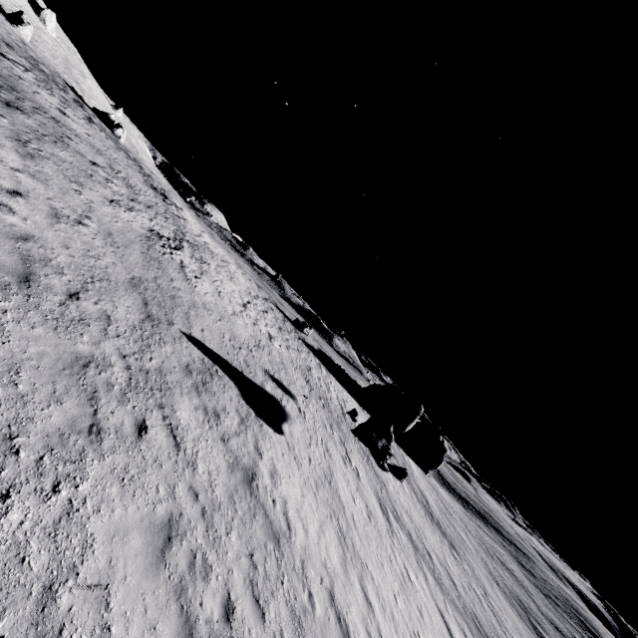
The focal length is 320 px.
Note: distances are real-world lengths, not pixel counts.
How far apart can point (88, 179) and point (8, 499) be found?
14672 mm

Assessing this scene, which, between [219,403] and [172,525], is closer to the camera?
[172,525]

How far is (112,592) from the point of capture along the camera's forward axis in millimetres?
4867

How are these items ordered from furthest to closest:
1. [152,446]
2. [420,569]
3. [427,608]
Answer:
[420,569], [427,608], [152,446]

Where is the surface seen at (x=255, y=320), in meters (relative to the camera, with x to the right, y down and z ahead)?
(-4.82, 0.11, 24.31)

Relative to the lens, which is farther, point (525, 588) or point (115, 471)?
point (525, 588)

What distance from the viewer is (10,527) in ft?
14.2

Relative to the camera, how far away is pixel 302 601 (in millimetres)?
8461

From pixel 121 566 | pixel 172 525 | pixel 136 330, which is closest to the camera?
pixel 121 566

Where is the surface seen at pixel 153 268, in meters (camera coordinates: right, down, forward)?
(-7.50, -2.27, 14.41)

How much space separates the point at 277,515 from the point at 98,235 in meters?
11.9

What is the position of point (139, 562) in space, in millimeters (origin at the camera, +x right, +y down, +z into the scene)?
(-3091, 4187, 5480)

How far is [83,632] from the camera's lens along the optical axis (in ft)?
14.1

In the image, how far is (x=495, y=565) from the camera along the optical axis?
45188 mm

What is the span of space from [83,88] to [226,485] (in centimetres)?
7659

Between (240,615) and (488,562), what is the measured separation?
5186cm

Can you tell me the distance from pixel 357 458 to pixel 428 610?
919 cm

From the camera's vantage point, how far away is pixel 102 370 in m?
7.67

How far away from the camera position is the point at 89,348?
25.6 feet

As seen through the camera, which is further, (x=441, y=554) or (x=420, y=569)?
(x=441, y=554)

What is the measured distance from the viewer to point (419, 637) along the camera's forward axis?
1331 cm

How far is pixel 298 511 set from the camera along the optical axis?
37.1 feet

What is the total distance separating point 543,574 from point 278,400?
304 feet
